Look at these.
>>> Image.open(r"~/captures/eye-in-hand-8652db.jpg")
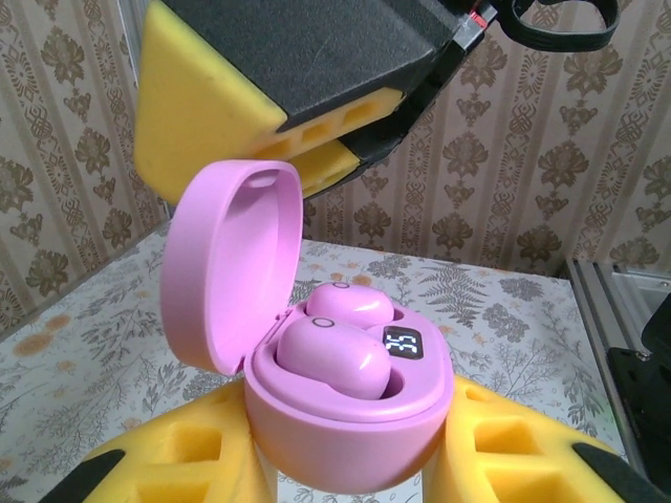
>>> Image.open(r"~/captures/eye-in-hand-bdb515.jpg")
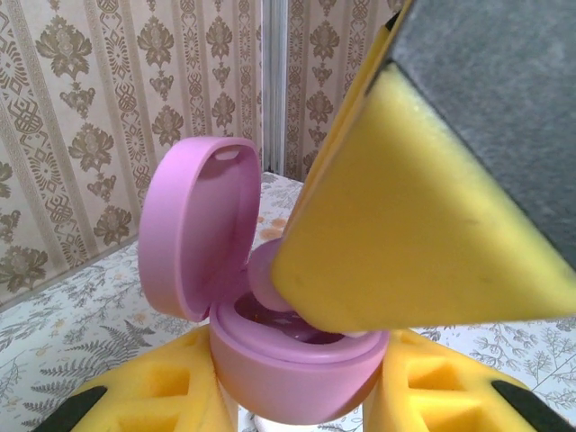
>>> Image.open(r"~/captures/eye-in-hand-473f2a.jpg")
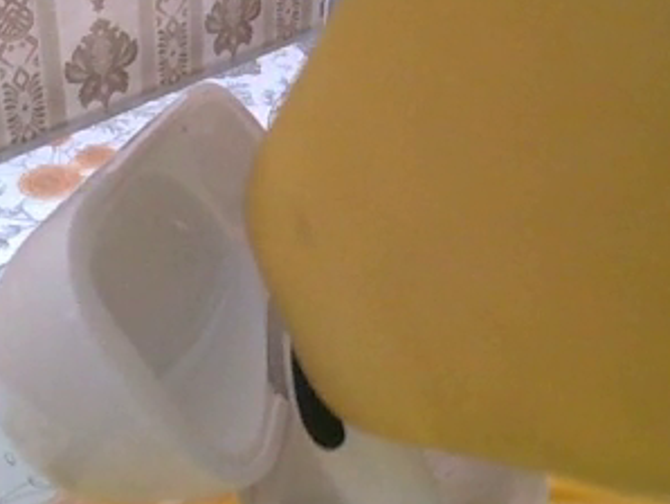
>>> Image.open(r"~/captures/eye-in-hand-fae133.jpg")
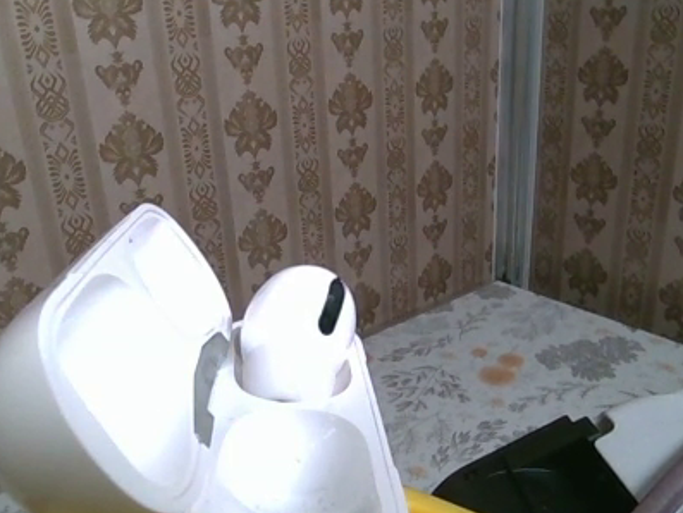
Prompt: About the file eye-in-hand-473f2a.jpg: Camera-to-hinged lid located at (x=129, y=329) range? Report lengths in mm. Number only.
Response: 53

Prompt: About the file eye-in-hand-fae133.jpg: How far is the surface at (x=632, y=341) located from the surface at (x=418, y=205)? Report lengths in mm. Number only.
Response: 315

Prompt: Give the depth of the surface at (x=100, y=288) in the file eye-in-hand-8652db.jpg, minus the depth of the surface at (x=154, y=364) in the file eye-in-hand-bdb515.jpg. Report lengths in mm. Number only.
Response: 525

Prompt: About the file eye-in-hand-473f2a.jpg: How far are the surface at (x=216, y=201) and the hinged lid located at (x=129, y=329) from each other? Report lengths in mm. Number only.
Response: 21

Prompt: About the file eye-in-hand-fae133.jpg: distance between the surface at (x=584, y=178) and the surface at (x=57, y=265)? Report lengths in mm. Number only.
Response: 695

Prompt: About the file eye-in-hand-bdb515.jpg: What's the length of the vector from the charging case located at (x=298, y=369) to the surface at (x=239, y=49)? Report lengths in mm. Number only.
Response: 750

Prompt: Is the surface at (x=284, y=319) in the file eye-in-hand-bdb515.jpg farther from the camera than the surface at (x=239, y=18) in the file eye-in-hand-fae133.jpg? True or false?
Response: false

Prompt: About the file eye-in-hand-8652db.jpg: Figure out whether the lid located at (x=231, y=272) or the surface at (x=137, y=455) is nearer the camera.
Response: surface at (x=137, y=455)

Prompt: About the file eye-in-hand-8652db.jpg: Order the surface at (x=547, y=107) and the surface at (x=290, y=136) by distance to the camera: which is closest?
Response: surface at (x=290, y=136)

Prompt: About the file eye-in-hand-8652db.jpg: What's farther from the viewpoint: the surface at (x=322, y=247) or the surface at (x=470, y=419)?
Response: surface at (x=322, y=247)

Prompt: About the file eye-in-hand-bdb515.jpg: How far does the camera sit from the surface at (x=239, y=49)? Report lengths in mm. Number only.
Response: 706

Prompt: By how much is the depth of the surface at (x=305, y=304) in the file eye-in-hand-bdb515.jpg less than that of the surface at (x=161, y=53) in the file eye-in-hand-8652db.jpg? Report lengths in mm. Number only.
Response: 20

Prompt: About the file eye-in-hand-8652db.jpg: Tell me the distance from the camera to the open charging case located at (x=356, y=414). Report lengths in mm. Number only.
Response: 60

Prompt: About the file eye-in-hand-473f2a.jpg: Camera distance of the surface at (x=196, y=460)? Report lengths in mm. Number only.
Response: 53

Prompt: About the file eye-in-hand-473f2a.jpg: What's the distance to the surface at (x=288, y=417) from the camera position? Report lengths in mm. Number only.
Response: 62

